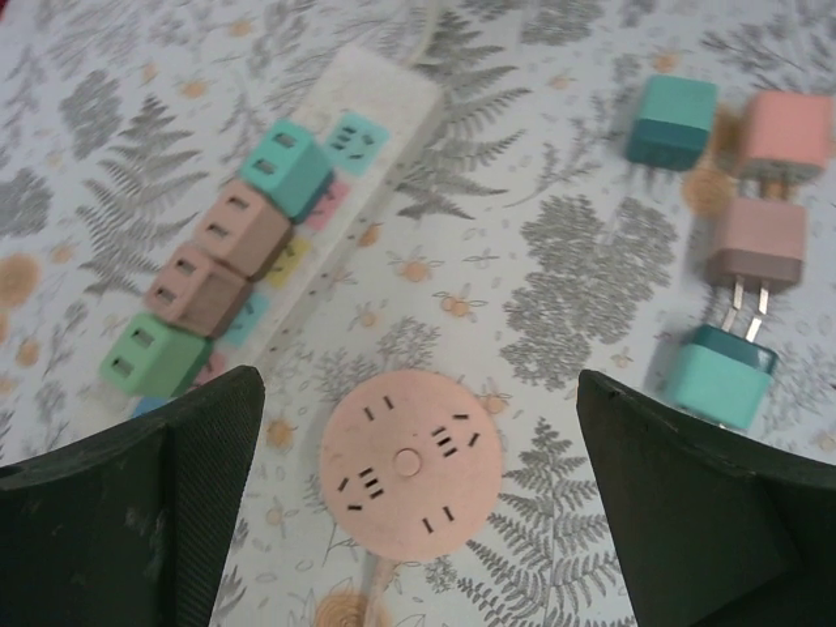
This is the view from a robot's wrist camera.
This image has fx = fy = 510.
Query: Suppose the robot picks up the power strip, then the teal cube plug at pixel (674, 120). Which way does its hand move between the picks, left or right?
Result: right
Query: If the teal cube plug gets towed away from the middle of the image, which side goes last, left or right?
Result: left
